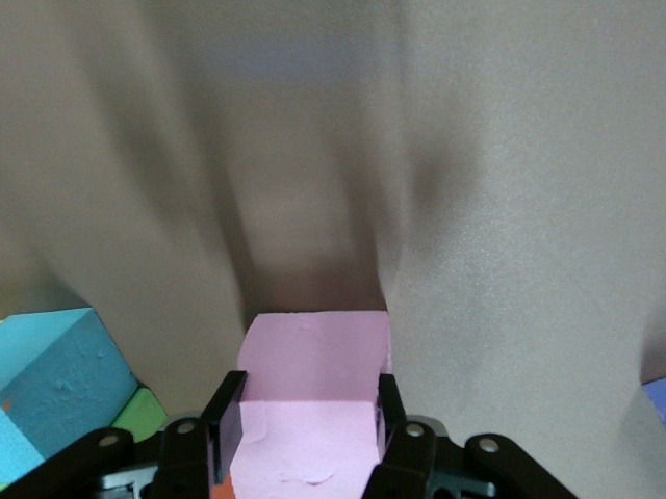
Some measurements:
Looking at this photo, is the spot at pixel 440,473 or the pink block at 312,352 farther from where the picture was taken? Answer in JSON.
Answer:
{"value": "pink block at 312,352"}
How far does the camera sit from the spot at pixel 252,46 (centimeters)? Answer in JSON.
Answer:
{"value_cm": 14.0}
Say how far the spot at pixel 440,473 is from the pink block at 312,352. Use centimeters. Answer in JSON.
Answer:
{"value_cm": 7.2}
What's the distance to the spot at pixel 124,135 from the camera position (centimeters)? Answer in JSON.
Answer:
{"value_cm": 16.4}
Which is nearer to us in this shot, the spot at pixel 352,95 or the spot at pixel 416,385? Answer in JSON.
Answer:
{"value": "spot at pixel 352,95"}
